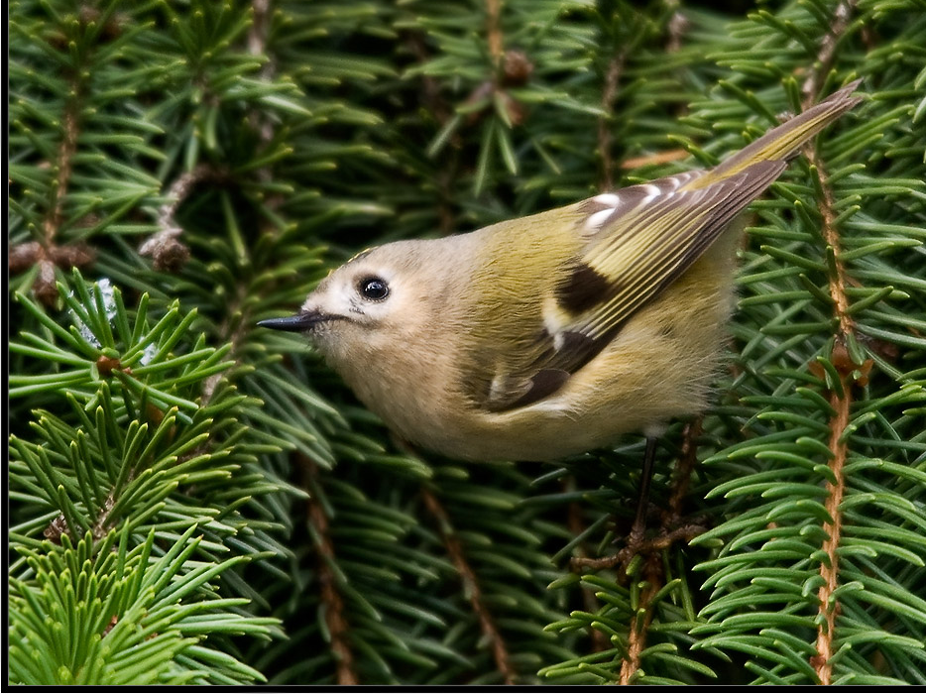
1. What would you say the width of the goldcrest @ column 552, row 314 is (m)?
Probably around 0.035 m.
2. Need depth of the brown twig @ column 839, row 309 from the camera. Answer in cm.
Its depth is about 20.0 cm.
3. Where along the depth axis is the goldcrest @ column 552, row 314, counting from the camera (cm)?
24.0 cm, roughly.
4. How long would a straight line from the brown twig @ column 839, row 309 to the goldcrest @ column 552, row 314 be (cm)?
5.4 cm
